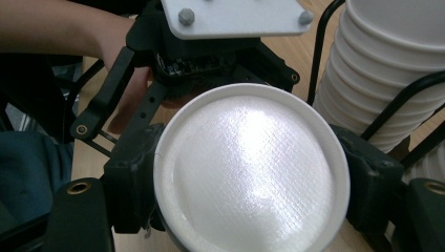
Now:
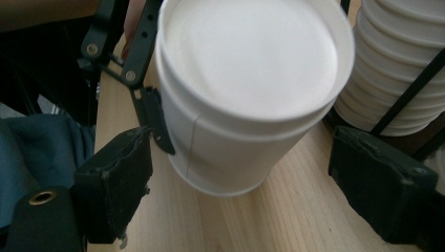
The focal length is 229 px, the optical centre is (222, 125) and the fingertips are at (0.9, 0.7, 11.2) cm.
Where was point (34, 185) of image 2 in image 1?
[3, 214]
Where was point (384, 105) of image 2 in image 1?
[364, 123]
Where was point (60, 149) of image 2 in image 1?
[34, 171]
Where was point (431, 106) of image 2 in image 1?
[406, 124]
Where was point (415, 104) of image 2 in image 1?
[391, 122]
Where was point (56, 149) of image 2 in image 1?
[29, 171]
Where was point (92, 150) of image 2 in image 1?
[70, 171]
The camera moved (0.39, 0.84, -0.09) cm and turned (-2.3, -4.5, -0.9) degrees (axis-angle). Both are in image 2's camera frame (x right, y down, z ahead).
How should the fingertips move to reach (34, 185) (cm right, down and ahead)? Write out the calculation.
Same point in image 1: (3, 214)
Lens distortion: small
Without the rotation = (3, 214) rotated by (2.3, 4.5, 0.9) degrees = (37, 195)
Parallax in y = 195 − 185 = 10 px
Pixels from centre = 195 − 125 = 70 px
Depth = (focal length × move down − pixels from centre × move ahead) ÷ parallax = (229 × 0.84 − 70 × (-0.09)) ÷ 10 = (192.36 − (-6.3)) ÷ 10 = 198.66 ÷ 10 = 19.9 cm
Right of the camera = (x − centre x) × depth ÷ focal length = (34 − 222) × 19.9 ÷ 229 = -16.3 cm
Down from the camera = (y − centre y) × depth ÷ focal length = (185 − 125) × 19.9 ÷ 229 = 5.2 cm
From the fingertips = (right, down, depth) − fingertips = (-16.3, 5.2, 19.9) − (0.9, 0.7, 11.2) = (-17.2, 4.5, 8.7) cm
If I closed now, would that point be between the fingertips? no
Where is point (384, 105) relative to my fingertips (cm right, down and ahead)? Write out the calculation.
Same point in image 1: (364, 123)
Lens distortion: small
Without the rotation = (364, 123) rotated by (2.3, 4.5, 0.9) degrees = (390, 116)
Parallax in y = 116 − 105 = 11 px
Pixels from centre = 116 − 125 = -9 px
Depth = (focal length × move down − pixels from centre × move ahead) ÷ parallax = (229 × 0.84 − (-9) × (-0.09)) ÷ 11 = (192.36 − 0.81) ÷ 11 = 191.55 ÷ 11 = 17.4 cm
Right of the camera ≈ 12.5 cm
Down from the camera ≈ -1.6 cm
From the fingertips = (right, down, depth) − fingertips = (12.5, -1.6, 17.4) − (0.9, 0.7, 11.2) = (11.6, -2.3, 6.2) cm
If I closed now, would that point be between the fingertips? no
